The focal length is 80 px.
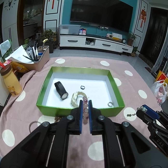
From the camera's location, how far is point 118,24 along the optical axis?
1556 mm

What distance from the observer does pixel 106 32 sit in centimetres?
179.9

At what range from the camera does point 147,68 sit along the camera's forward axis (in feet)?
5.751

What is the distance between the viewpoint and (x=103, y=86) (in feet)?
1.256

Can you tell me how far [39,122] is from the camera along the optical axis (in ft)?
0.727

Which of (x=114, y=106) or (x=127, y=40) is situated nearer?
(x=114, y=106)

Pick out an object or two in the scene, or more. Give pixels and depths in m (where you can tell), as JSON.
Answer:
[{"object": "green box", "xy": [65, 111], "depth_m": 0.218}, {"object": "black watch", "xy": [61, 90], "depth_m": 0.283}, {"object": "pale watch", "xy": [75, 97], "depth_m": 0.273}, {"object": "pink dotted cloth", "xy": [20, 116]}]

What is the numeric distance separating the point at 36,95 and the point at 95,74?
294 millimetres

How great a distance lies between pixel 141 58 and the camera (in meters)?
2.254

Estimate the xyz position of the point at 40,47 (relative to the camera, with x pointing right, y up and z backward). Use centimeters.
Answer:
(-31.5, 26.1, -46.0)

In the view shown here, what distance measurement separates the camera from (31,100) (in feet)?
0.898

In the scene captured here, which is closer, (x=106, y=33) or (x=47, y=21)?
(x=47, y=21)

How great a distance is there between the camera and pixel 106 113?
0.798 ft

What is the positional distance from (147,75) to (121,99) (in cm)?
193.4

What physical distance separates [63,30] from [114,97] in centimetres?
178.0

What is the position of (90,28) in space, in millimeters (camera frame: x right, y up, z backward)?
(163, 1445, -1720)

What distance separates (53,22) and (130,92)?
7.109ft

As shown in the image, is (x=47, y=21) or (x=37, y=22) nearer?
(x=47, y=21)
